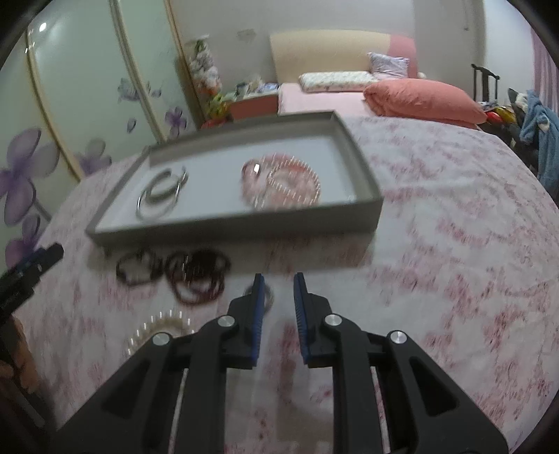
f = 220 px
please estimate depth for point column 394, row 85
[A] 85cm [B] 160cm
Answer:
[A] 85cm
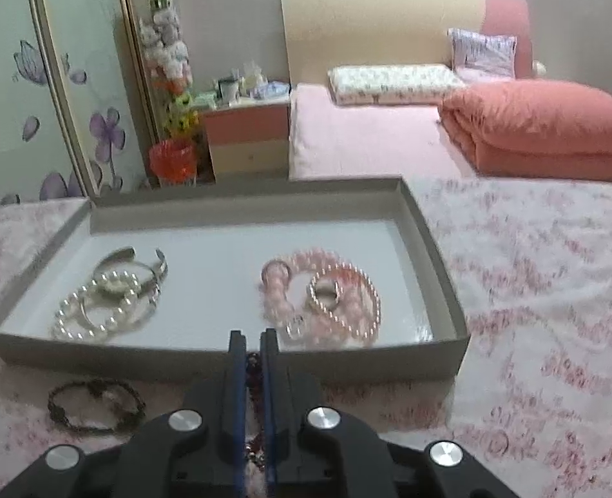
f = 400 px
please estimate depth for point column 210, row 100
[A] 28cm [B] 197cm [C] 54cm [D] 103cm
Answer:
[B] 197cm
